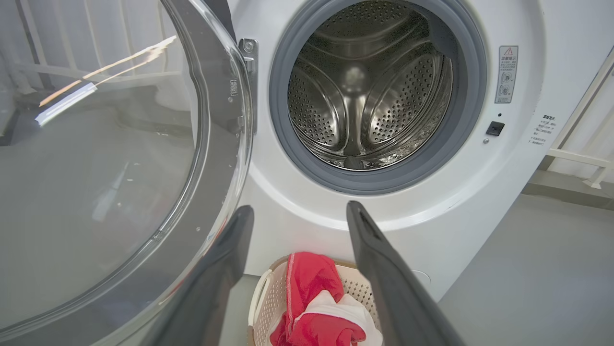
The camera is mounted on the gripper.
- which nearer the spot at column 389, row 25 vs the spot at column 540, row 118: the spot at column 540, row 118
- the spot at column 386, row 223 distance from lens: 43.9 cm
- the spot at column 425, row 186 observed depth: 40.4 cm
